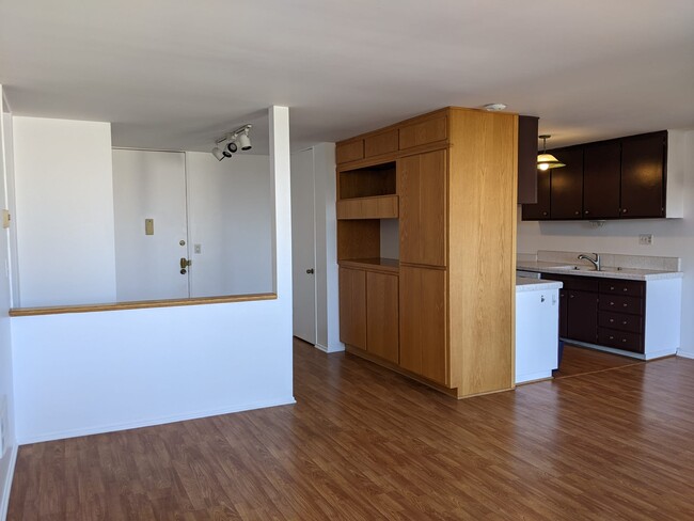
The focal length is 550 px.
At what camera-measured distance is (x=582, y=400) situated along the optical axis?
427 cm

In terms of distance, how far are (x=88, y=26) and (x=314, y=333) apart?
434 centimetres

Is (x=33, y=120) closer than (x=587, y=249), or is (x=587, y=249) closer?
(x=33, y=120)

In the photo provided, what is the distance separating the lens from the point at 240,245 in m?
6.77

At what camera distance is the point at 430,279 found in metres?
4.41

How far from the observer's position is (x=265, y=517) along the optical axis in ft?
8.66

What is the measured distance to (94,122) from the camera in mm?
4574

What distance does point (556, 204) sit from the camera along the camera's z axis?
6.52 meters

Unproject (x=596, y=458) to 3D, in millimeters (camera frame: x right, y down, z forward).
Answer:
(1451, 1153, 3230)

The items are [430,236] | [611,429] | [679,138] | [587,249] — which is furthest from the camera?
[587,249]

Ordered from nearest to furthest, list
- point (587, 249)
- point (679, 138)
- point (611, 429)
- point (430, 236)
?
1. point (611, 429)
2. point (430, 236)
3. point (679, 138)
4. point (587, 249)

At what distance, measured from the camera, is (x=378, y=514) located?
2.65 metres

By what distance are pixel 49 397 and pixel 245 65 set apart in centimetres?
246

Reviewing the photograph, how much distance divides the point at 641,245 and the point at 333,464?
14.4ft

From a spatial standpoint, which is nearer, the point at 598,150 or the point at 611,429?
the point at 611,429

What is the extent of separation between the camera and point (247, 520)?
262 cm

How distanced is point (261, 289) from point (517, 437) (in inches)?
161

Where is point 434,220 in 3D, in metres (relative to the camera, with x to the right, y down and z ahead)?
(0.68, -0.31, 4.32)

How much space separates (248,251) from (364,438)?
3.70 metres

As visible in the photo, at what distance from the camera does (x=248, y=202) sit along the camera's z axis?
22.2ft

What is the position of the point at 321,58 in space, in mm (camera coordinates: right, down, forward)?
(-133, -1072, 2939)

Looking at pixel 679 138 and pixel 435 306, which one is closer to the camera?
pixel 435 306

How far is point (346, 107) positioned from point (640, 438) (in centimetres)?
299
